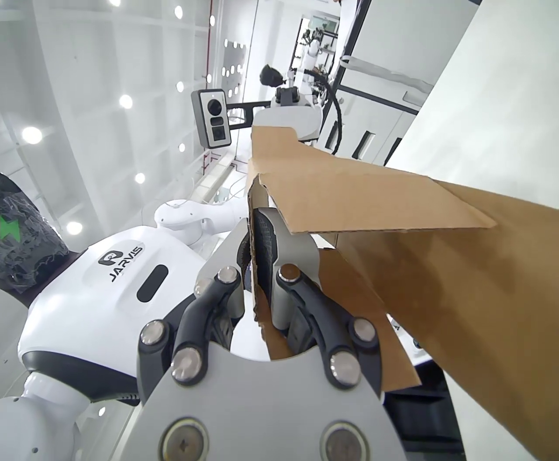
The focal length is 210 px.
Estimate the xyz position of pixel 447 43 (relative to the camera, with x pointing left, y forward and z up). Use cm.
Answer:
(-55.8, 57.3, 57.0)

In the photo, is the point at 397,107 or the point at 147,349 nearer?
the point at 147,349

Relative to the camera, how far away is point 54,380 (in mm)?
258

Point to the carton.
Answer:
(436, 262)

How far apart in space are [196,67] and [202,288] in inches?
297.05

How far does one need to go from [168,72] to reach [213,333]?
664.7 centimetres

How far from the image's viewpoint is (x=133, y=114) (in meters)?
4.345

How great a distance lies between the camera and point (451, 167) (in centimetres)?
38.0

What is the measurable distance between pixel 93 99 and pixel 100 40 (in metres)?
1.029

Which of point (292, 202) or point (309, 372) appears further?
point (292, 202)

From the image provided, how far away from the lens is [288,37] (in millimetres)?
5601

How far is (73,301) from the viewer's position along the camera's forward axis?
288mm

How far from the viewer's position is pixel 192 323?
0.068 metres

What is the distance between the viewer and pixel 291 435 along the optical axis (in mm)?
48

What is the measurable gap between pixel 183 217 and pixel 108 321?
11.45 inches

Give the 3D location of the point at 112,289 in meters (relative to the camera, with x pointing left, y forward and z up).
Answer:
(0.227, 0.298, -0.091)

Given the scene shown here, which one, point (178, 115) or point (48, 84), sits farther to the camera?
point (178, 115)

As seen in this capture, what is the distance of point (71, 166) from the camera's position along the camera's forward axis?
339.8cm
